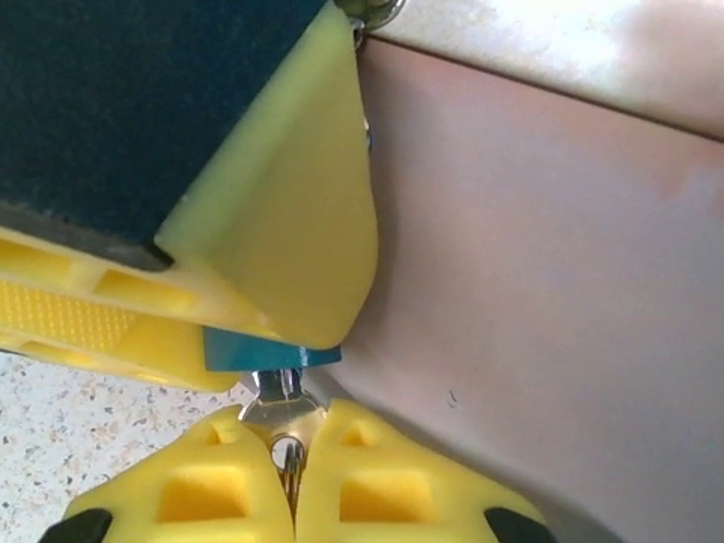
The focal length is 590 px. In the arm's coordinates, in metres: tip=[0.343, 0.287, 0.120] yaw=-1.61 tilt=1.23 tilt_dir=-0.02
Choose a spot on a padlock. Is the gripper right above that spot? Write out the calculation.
Padlock: at (255, 351)
Going straight down, the gripper lands at: (295, 444)
Error right in the picture ≈ -0.005 m
Error up in the picture ≈ 0.006 m
Picture right, in the arm's axes = (cos(yaw), sin(yaw)) = (cos(-1.61), sin(-1.61)) = (-0.039, -0.999)
Picture up, in the arm's axes = (-sin(yaw), cos(yaw)) = (0.999, -0.039)
Move = error right * picture right + error up * picture up = -0.005 * (-0.039, -0.999) + 0.006 * (0.999, -0.039) = (0.006, 0.005) m
Target = tip + move = (0.343, 0.287) + (0.006, 0.005) = (0.349, 0.292) m
Distance to move = sqrt(0.006^2 + 0.005^2) = 0.008 m
Lined up (within 0.02 m)? 0.008 < 0.02, so yes
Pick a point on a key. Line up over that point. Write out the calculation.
Key: at (282, 403)
Going straight down, the gripper lands at: (295, 444)
Error right in the picture ≈ -0.002 m
Error up in the picture ≈ 0.003 m
Picture right, in the arm's axes = (cos(yaw), sin(yaw)) = (cos(-1.61), sin(-1.61)) = (-0.039, -0.999)
Picture up, in the arm's axes = (-sin(yaw), cos(yaw)) = (0.999, -0.039)
Move = error right * picture right + error up * picture up = -0.002 * (-0.039, -0.999) + 0.003 * (0.999, -0.039) = (0.003, 0.002) m
Target = tip + move = (0.343, 0.287) + (0.003, 0.002) = (0.346, 0.289) m
Distance to move = sqrt(0.003^2 + 0.002^2) = 0.004 m
Already lined up (within 0.02 m)? 0.004 < 0.02, so yes
